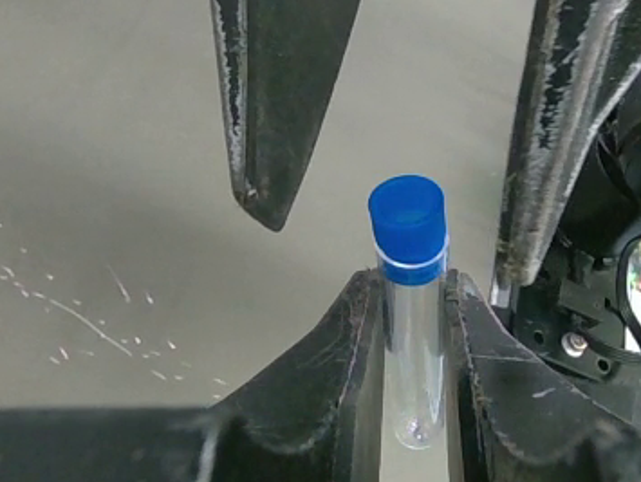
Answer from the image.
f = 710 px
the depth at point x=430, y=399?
0.153 meters
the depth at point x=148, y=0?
0.395 meters
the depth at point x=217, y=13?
0.100 meters
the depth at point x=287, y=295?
0.338 meters
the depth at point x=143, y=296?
0.315 meters
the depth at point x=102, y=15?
0.379 meters
